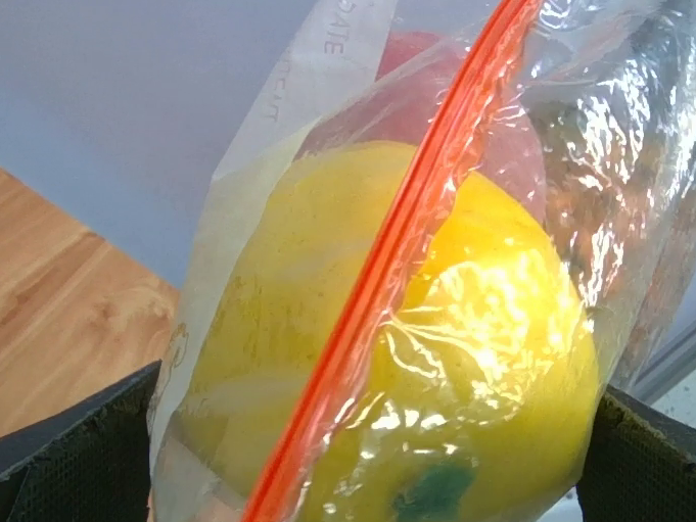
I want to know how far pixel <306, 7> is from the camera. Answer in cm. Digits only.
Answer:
62.0
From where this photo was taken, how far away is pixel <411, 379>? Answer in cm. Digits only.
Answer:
9.0
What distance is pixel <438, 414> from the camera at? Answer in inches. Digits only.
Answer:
3.6
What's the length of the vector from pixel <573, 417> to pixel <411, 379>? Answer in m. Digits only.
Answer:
0.032
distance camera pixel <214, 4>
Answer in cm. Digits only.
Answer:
62.0
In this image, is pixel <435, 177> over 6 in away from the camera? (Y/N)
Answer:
N
